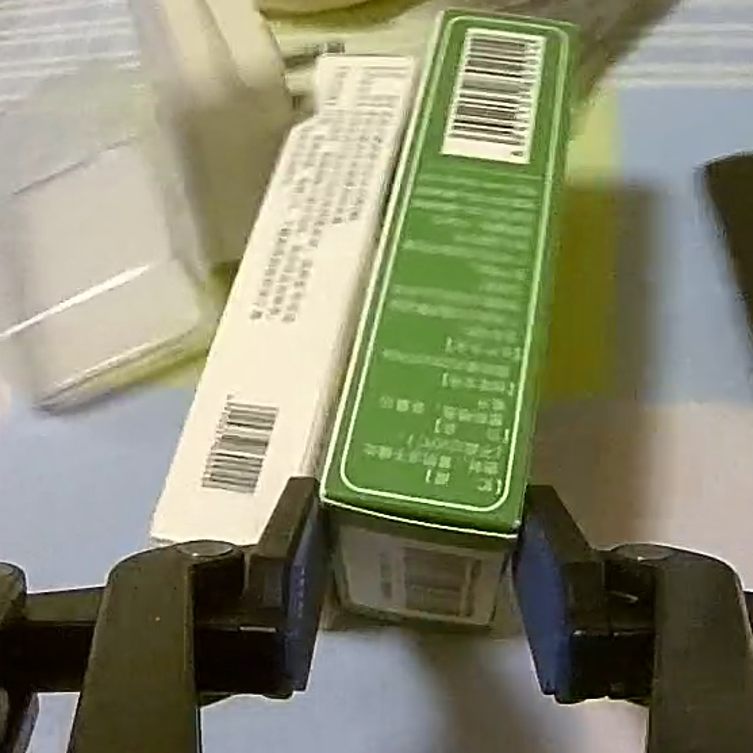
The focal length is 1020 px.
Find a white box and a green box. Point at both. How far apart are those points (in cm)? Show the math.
White box: pixel (275, 364), depth ~ 16.7 cm
Green box: pixel (425, 467), depth ~ 13.2 cm
Difference in the image plane ~ 2.7 cm
Depth difference = 16.7 - 13.2 = 3.5 cm
Straight-line distance = sqrt(difference in the image plane**2 + depth difference**2) = sqrt(2.7**2 + 3.5**2) = 4.4 cm
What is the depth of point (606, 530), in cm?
20.1
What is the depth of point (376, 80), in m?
0.19
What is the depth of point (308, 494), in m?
0.13
